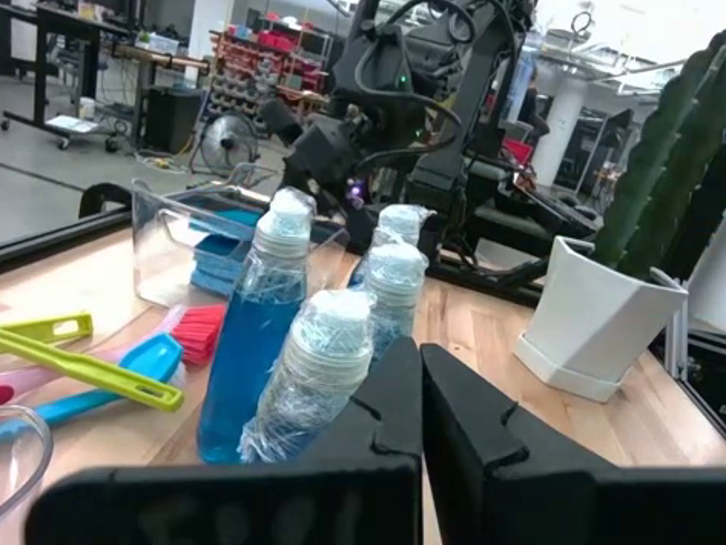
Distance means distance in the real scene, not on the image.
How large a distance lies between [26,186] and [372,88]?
2.857 metres

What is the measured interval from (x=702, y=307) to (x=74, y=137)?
4.459 metres

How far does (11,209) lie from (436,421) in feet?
9.349

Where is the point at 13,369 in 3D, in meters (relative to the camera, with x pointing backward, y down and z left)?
(-0.344, 0.066, 0.239)

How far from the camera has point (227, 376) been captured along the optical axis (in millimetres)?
298

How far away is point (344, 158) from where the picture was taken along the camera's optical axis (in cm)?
48.7

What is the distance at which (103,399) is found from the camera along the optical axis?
33.0 centimetres

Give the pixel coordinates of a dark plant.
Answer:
(666, 168)

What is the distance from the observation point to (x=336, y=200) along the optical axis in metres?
0.516

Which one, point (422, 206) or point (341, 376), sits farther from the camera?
point (422, 206)

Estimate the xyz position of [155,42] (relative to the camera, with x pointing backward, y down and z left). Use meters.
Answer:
(-3.634, -1.668, 1.499)

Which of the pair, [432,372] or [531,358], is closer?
[432,372]

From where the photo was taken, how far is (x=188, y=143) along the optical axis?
12.397 ft

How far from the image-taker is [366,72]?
1.460 feet

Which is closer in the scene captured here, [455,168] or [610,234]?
[610,234]

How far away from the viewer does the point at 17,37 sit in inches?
167.58

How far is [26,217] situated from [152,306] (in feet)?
7.663

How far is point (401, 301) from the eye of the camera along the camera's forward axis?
0.246m
